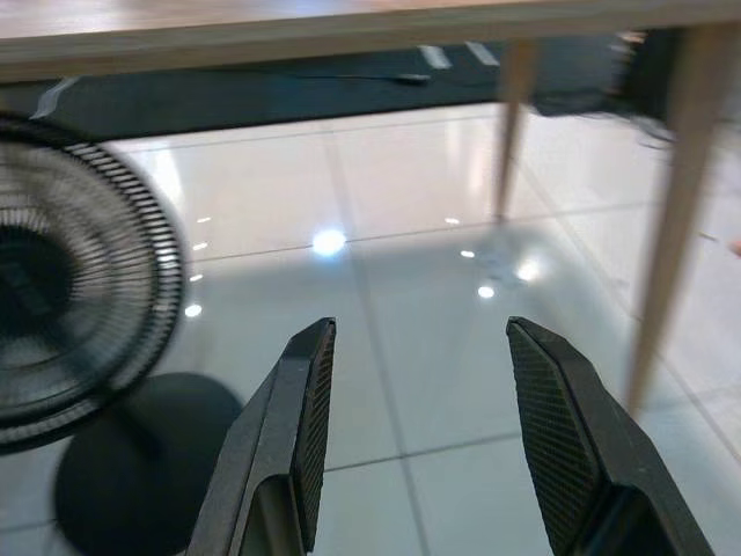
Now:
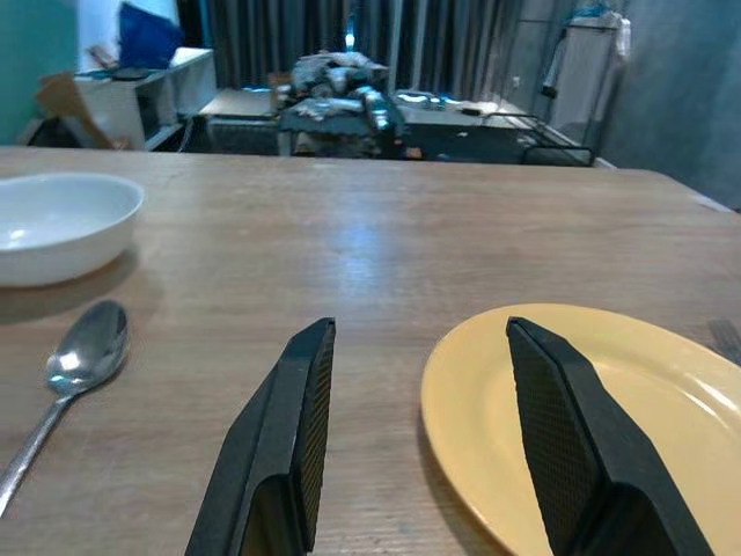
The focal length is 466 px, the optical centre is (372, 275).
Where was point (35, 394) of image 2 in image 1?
out of view
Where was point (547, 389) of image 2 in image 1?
on the gripper
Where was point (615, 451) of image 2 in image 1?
on the gripper
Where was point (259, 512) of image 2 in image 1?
on the gripper
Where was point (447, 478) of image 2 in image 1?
out of view
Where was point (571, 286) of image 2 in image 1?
out of view
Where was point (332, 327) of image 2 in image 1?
on the gripper
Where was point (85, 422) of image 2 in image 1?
out of view
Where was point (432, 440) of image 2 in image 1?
out of view
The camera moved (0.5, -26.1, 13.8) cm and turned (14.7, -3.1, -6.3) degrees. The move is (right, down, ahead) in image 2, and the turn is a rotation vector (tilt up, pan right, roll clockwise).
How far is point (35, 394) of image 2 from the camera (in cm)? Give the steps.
Match in image 1: out of view, so can't triangulate
Depth: about 24.1 cm
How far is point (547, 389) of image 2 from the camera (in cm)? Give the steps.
Match in image 1: it moves with the camera, so can't triangulate
Depth: about 8.5 cm
